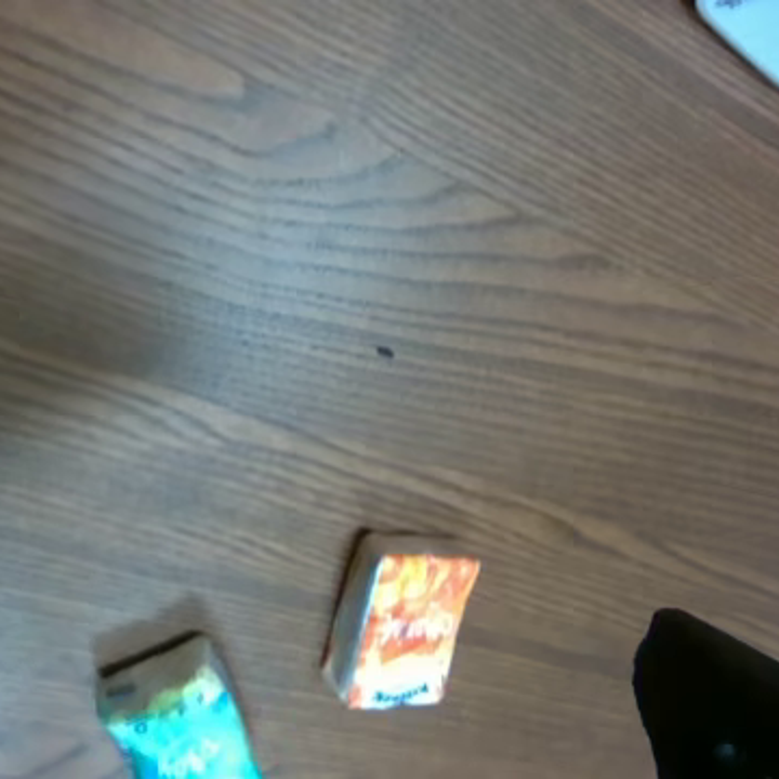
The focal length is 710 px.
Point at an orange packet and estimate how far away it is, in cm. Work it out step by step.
Pixel: (410, 583)
Edge pixels: (374, 709), (422, 538)
Size in pixels = sqrt((422 - 374)**2 + (709 - 538)**2) = 178 px
Physical size ~ 7.9 cm
Depth = focal length * physical size / size in pixels = 710 * 7.9 / 178 = 31.5 cm
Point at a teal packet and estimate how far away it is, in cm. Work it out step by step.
Pixel: (169, 706)
Edge pixels: (118, 744), (237, 704)
Size in pixels = sqrt((237 - 118)**2 + (744 - 704)**2) = 126 px
Physical size ~ 4.9 cm
Depth = focal length * physical size / size in pixels = 710 * 4.9 / 126 = 27.6 cm
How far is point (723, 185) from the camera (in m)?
0.334
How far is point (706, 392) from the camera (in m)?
0.361
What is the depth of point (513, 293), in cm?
31.5
